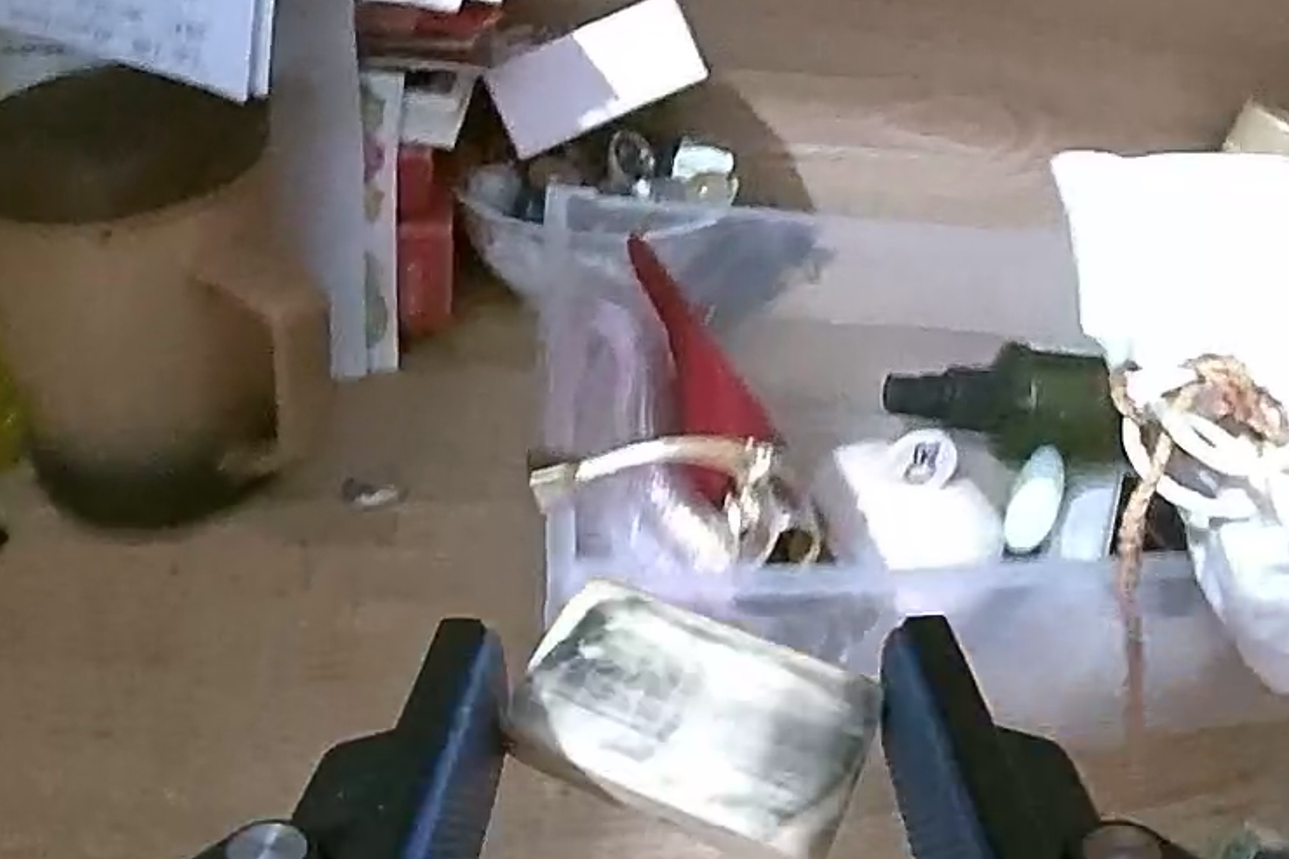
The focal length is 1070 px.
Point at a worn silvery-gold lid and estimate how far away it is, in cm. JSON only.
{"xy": [699, 734], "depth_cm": 11.3}
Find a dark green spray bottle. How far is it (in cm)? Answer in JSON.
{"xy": [1021, 389], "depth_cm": 33.9}
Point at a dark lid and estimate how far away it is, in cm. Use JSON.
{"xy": [114, 147], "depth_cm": 23.6}
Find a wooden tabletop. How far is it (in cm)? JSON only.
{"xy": [176, 751], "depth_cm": 22.7}
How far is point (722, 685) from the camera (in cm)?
11.7
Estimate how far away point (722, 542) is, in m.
0.23
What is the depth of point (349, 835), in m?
0.08
